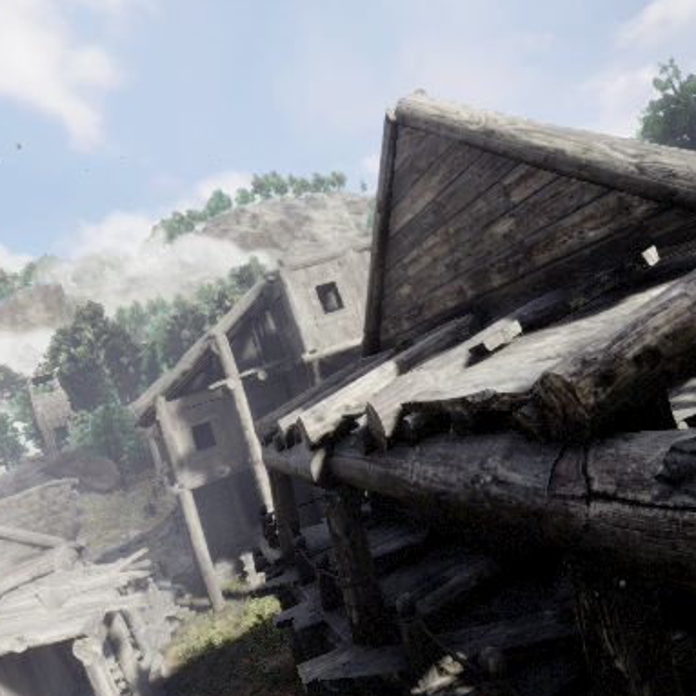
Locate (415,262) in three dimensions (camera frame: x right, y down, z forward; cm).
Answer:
(102, -126, 867)

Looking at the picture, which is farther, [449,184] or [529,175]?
[449,184]

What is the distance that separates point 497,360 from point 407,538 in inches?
208

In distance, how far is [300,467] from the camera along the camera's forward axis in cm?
740

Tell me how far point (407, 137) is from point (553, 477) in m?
6.04

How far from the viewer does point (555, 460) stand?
2848 millimetres

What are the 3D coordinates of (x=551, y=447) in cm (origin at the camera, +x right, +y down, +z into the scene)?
(106, 52, 295)

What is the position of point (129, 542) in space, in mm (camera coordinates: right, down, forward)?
(-11736, 10577, 31831)

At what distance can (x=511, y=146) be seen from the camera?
5.81 m

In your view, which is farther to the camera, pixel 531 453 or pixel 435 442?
pixel 435 442

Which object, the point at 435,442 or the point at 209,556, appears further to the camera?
the point at 209,556

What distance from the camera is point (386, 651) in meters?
5.96

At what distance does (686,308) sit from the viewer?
119 inches

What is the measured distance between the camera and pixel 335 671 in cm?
599

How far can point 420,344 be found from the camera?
23.5ft

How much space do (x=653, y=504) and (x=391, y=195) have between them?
7201 mm

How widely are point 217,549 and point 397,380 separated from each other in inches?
740

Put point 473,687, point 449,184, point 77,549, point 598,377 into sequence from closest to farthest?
point 598,377 → point 473,687 → point 449,184 → point 77,549

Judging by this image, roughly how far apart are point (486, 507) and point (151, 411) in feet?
68.8

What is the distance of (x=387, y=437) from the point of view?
4.80m

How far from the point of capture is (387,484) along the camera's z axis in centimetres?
490

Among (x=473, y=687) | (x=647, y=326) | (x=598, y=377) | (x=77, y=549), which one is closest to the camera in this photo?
(x=598, y=377)

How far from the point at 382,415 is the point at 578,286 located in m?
2.30
